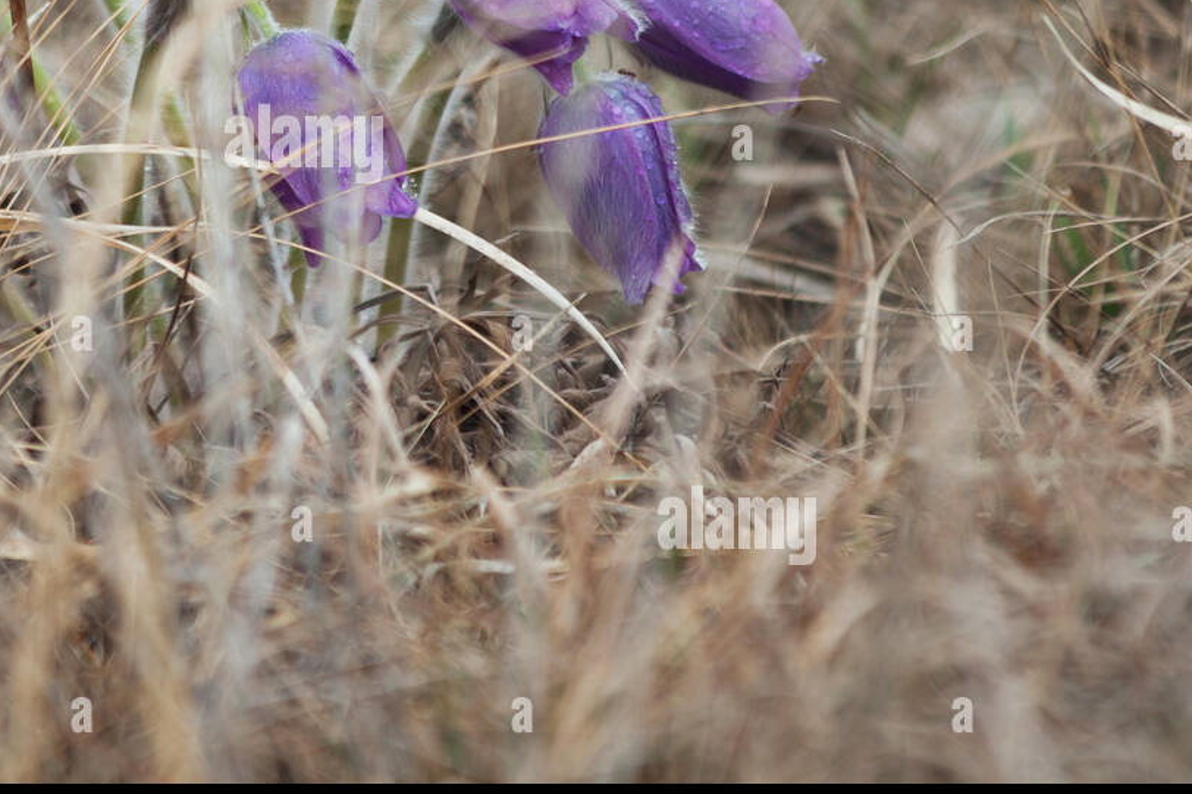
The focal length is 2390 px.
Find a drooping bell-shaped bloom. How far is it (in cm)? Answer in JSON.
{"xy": [320, 140], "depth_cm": 39.8}
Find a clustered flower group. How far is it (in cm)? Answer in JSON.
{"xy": [328, 81], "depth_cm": 39.8}
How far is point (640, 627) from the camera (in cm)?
34.9
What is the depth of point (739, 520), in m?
0.376
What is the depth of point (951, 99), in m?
0.523
